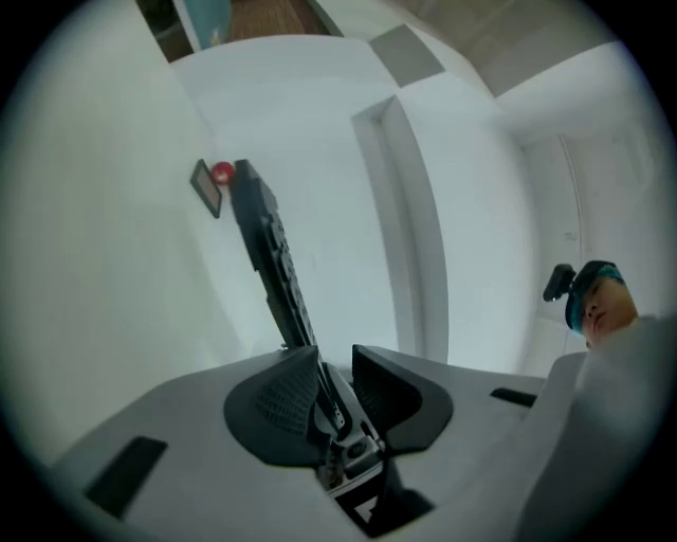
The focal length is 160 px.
- When you look at this photo, can you tell me which of the two, the surface at (345, 358) or the surface at (293, 254), is positioned farther away from the camera that took it?
Options: the surface at (345, 358) | the surface at (293, 254)
- the surface at (345, 358)
- From where the camera sits, does the surface at (328, 319) lie nearer than the surface at (223, 276)?
Options: No | Yes
- No
- Calculate the distance from the surface at (457, 254) to the surface at (248, 144).
Options: 570 mm | 920 mm | 353 mm
- 920 mm
- Camera distance of the surface at (313, 255)?
Options: 124 mm | 268 mm | 57 mm | 583 mm
- 583 mm
- Camera-to-surface at (248, 144) range?
Options: 999 mm | 223 mm | 106 mm | 472 mm
- 472 mm
